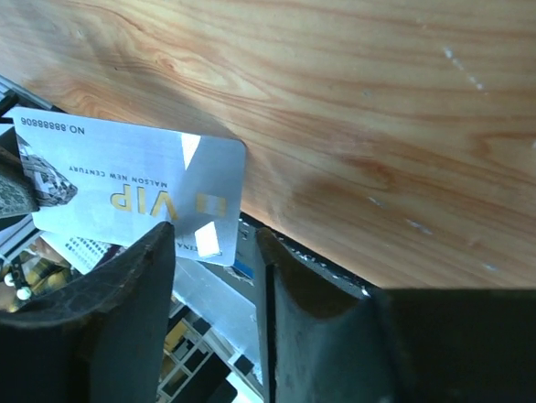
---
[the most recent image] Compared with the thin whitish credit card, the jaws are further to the right in the image.
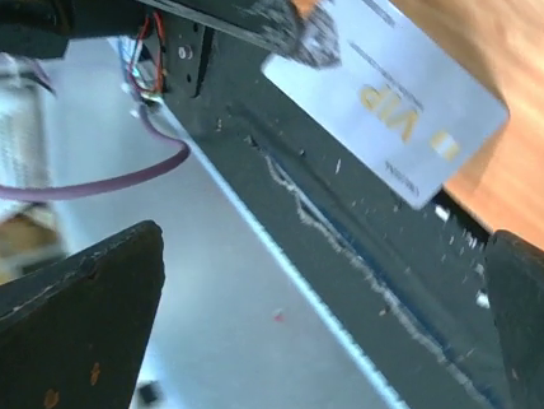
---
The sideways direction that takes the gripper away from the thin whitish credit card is left.
